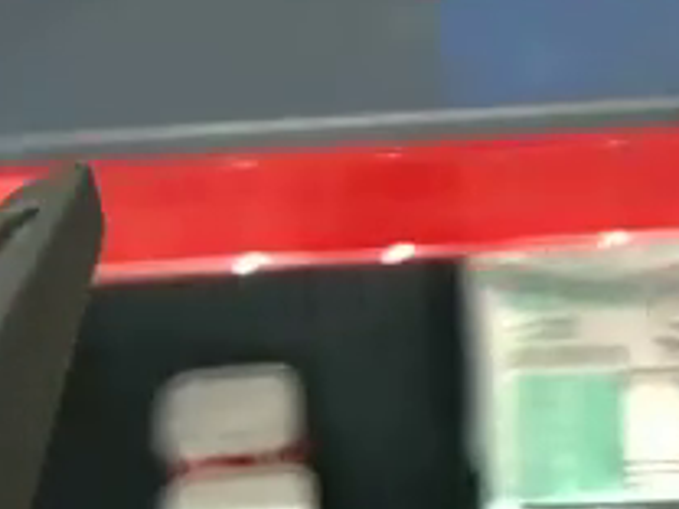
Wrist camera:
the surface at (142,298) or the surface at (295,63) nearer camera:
The surface at (295,63)
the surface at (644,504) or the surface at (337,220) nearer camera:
The surface at (337,220)
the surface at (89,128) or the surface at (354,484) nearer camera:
The surface at (89,128)
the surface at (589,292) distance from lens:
63.2 centimeters
